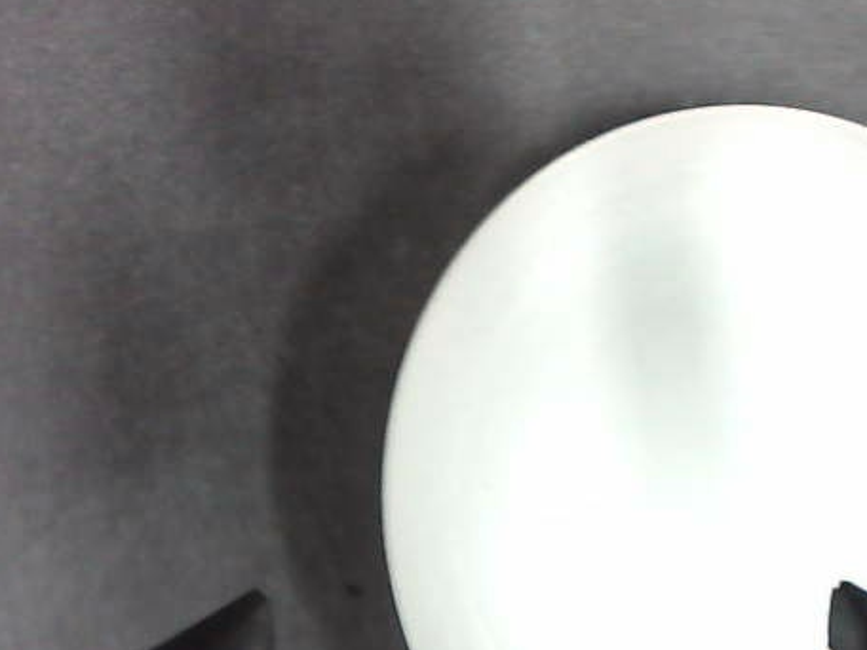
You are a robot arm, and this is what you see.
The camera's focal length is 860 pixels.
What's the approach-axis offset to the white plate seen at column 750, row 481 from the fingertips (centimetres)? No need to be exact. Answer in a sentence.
In the pointing direction, the distance still to close between the jaws and the white plate seen at column 750, row 481 is 12 cm.

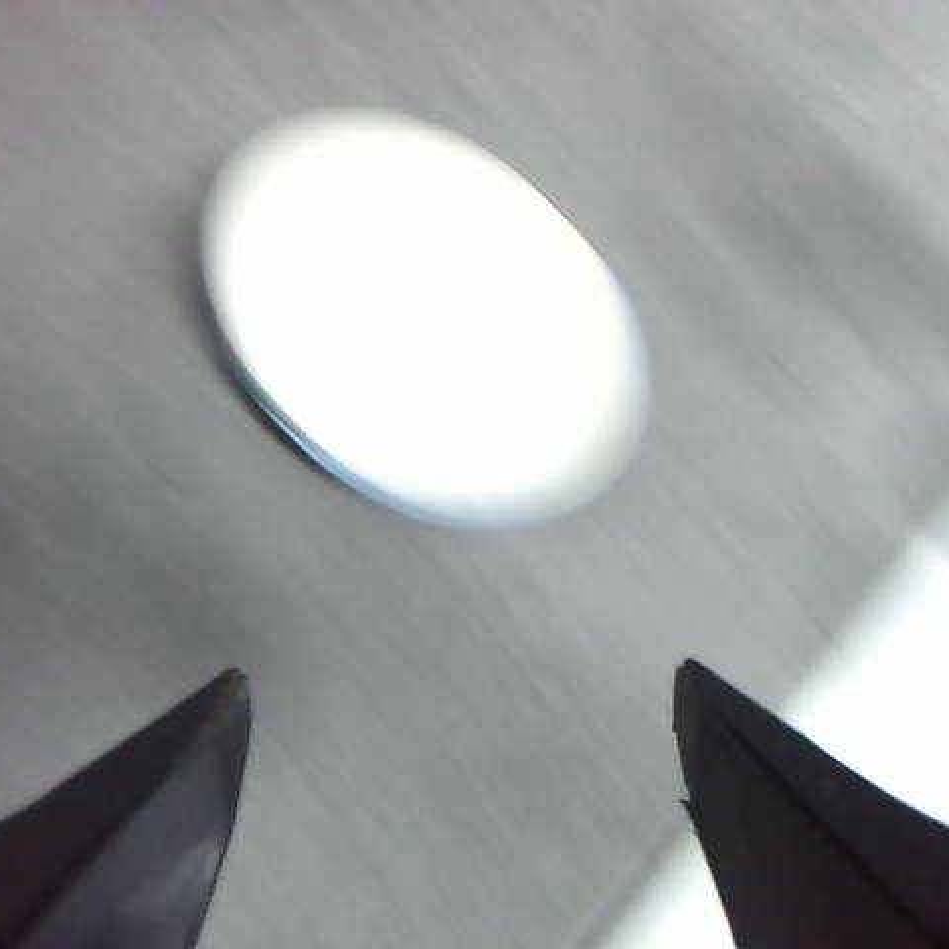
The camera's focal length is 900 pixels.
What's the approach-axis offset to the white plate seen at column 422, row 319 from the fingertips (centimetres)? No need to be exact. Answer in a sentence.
In the pointing direction, the distance still to close between the jaws and the white plate seen at column 422, row 319 is 33 cm.

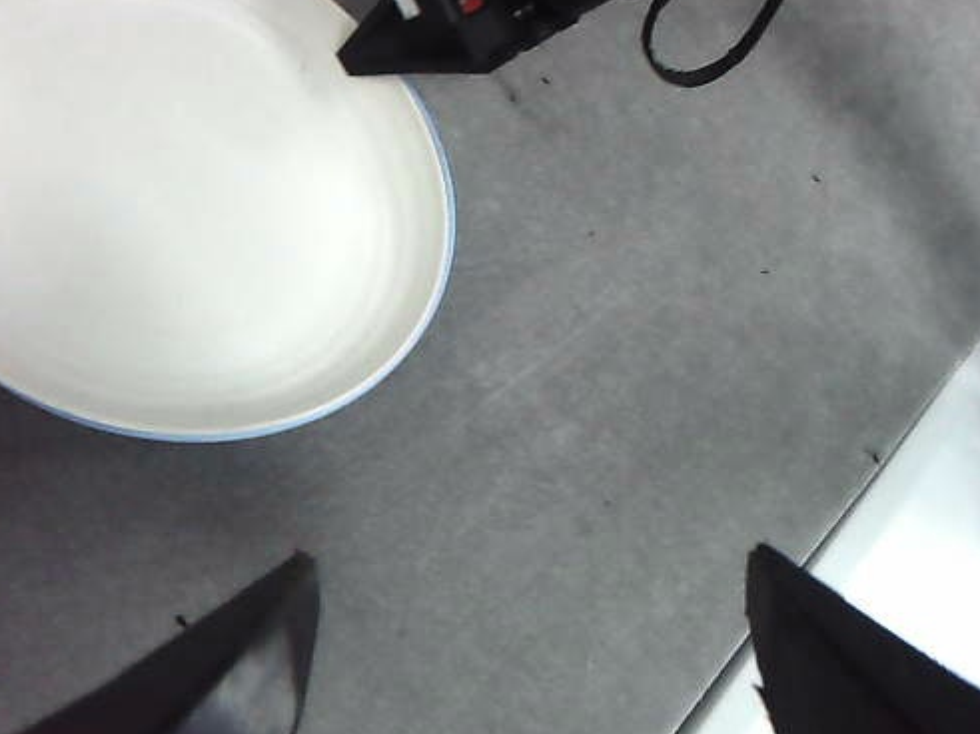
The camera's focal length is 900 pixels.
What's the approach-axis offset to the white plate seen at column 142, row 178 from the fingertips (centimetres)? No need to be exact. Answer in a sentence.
In the pointing direction, the distance still to close between the jaws and the white plate seen at column 142, row 178 is 22 cm.

